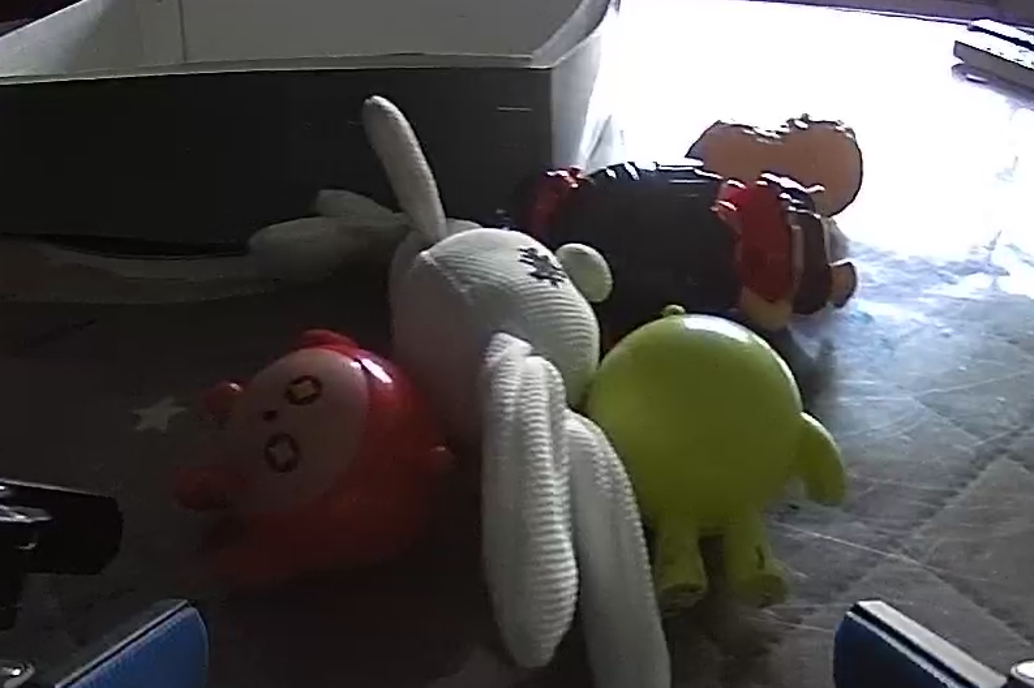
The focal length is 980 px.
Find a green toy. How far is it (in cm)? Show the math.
Pixel: (703, 424)
Edge pixels: (665, 313), (777, 595)
Size in pixels = sqrt((777 - 665)^2 + (595 - 313)^2) = 303 px
Real size: about 6.6 cm
Distance from the camera = focal length * real size / size in pixels = 980 * 6.6 / 303 = 21.3 cm
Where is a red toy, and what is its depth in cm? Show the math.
Pixel: (326, 463)
Edge pixels: (278, 358), (352, 566)
Size in pixels = sqrt((352 - 278)^2 + (566 - 358)^2) = 221 px
Real size: about 4.5 cm
Distance from the camera = focal length * real size / size in pixels = 980 * 4.5 / 221 = 20.0 cm
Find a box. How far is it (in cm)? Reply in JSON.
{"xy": [258, 153], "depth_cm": 32.7}
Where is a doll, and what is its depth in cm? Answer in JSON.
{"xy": [689, 229], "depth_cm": 26.4}
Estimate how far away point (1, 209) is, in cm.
36.7
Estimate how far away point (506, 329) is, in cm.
20.5
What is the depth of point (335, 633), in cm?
20.2
